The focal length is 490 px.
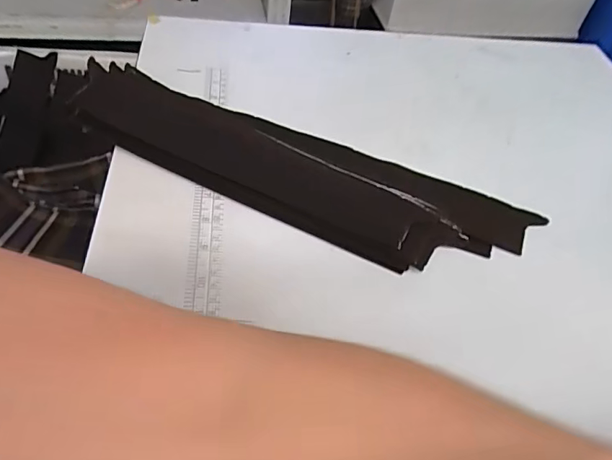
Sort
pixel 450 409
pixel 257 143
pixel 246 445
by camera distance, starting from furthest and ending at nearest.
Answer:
pixel 257 143 > pixel 450 409 > pixel 246 445

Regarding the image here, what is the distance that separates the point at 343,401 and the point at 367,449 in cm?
2.1

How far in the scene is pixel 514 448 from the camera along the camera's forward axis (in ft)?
0.658

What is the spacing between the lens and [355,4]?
2.321m

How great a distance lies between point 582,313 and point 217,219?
0.276 meters

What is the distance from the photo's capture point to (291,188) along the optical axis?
36.2 cm

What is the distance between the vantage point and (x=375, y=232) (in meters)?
0.344

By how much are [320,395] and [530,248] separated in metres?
0.257

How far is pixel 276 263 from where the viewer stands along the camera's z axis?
33.0 cm

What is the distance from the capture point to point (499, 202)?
0.398m

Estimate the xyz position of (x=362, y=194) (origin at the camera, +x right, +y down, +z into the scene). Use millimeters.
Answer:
(42, -27, 369)

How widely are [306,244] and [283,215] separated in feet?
0.094

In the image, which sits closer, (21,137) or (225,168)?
(225,168)

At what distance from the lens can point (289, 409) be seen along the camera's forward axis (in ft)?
0.588

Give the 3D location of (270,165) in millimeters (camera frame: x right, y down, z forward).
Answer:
(-27, -49, 374)

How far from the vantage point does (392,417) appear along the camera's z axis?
19.0cm

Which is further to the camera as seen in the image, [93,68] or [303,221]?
[93,68]

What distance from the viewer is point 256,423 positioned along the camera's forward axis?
0.578 ft

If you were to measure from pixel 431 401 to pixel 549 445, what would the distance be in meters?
0.051

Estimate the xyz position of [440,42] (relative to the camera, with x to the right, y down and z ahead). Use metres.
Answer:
(0.148, -0.206, 0.547)

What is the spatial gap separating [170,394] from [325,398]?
0.058 meters

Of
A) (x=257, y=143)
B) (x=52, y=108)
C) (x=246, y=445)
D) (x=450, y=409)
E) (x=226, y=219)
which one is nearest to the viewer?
(x=246, y=445)

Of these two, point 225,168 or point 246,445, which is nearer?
point 246,445
